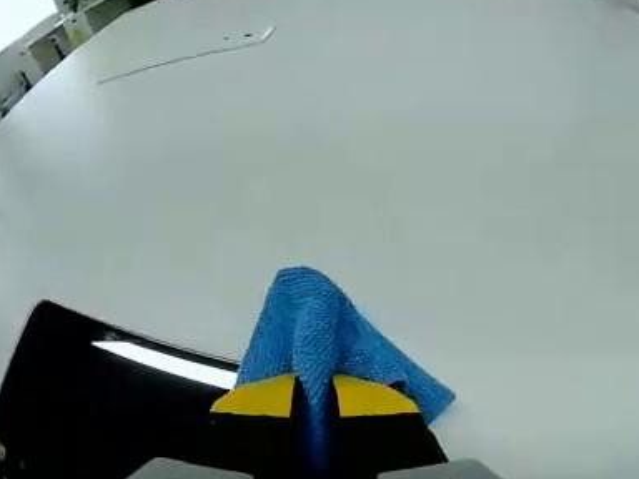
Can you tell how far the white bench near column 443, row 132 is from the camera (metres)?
The white bench near column 443, row 132 sits about 0.214 m away.
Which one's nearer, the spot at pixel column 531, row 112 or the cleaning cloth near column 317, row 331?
Closer: the cleaning cloth near column 317, row 331
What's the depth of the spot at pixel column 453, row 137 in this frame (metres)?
Maybe 0.210 m.
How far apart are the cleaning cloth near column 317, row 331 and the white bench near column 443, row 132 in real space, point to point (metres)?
Around 0.166 m.
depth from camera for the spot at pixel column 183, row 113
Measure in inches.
It's about 11.4 in away.
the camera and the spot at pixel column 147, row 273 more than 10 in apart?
no
